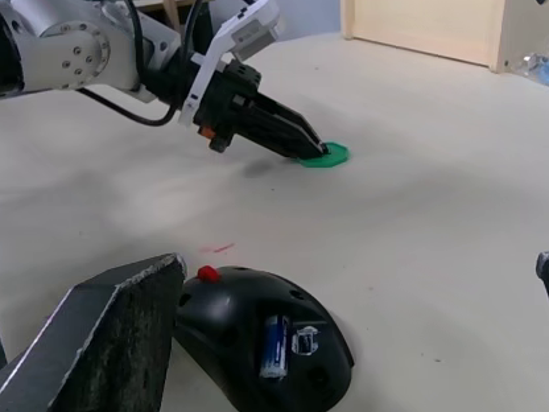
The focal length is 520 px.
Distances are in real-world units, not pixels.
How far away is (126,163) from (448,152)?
0.279 metres

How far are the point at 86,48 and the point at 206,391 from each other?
0.259m

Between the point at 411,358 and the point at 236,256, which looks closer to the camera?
the point at 411,358

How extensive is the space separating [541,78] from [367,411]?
1.763 feet

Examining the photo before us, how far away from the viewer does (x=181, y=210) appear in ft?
1.243

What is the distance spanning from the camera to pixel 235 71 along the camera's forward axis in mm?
393

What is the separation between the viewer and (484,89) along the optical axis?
0.594m

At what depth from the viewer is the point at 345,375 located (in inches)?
8.80

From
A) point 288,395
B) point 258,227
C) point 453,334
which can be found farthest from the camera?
point 258,227

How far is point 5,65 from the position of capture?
34.4 centimetres

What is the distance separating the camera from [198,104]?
1.292ft

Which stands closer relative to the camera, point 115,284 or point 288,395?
point 115,284

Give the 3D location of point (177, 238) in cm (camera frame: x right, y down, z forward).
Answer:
(-6.4, 2.2, 34.6)

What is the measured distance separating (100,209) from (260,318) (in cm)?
20.6

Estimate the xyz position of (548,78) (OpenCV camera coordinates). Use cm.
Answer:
(32.2, -15.0, 59.5)

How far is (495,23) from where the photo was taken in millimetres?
635

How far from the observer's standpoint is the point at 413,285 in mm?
279

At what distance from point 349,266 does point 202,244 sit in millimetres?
97

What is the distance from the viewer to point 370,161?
1.414ft

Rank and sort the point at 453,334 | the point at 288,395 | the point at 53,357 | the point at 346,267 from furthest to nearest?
the point at 346,267 > the point at 453,334 > the point at 288,395 > the point at 53,357

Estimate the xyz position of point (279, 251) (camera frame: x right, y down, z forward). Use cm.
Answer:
(0.3, 2.9, 32.1)

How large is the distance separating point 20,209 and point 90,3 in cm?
15.9

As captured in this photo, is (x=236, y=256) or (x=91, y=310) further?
(x=236, y=256)
